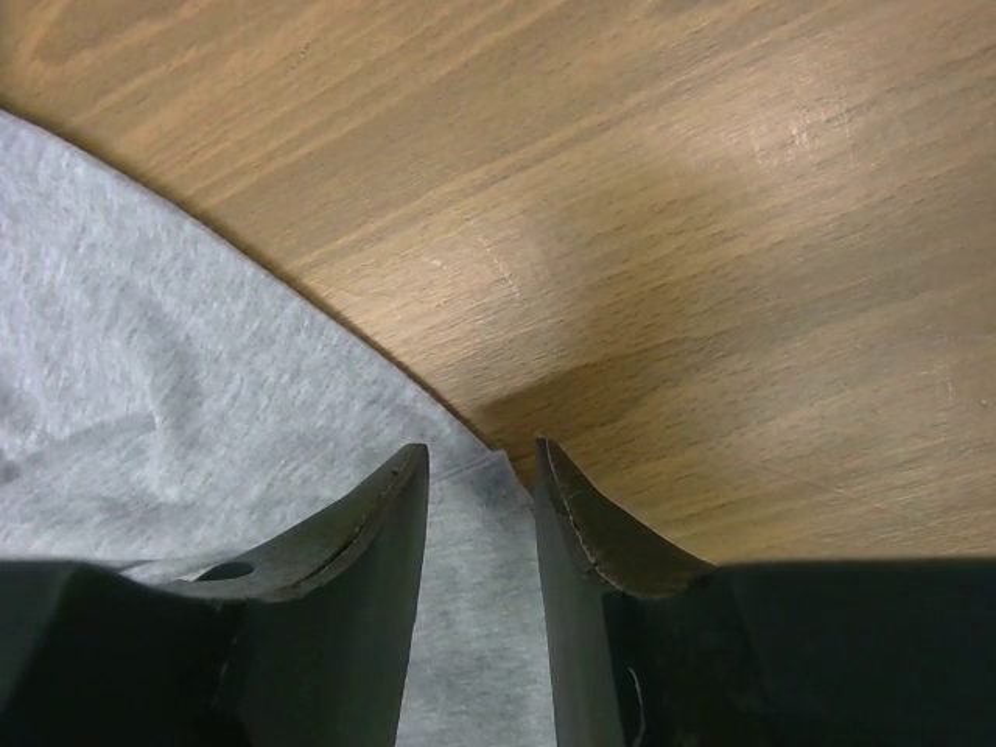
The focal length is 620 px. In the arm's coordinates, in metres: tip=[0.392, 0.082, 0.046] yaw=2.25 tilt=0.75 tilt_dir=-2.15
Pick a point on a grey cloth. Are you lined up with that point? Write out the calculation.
Grey cloth: pixel (189, 408)
Where the gripper would land if it went straight down: (498, 439)
Gap right in the picture ≈ -0.096 m
Gap up in the picture ≈ 0.005 m
Picture right, in the arm's axes = (cos(yaw), sin(yaw)) = (cos(2.25), sin(2.25)) = (-0.628, 0.778)
Picture up, in the arm's axes = (-sin(yaw), cos(yaw)) = (-0.778, -0.628)
Move = gap right × picture right + gap up × picture up = -0.096 × (-0.628, 0.778) + 0.005 × (-0.778, -0.628) = (0.056, -0.078) m
Target = tip + move = (0.392, 0.082) + (0.056, -0.078) = (0.448, 0.004) m
Distance to move = √(0.056² + (-0.078)²) = 0.096 m
Lined up (within 0.02 m)? 0.096 ≥ 0.02, so no
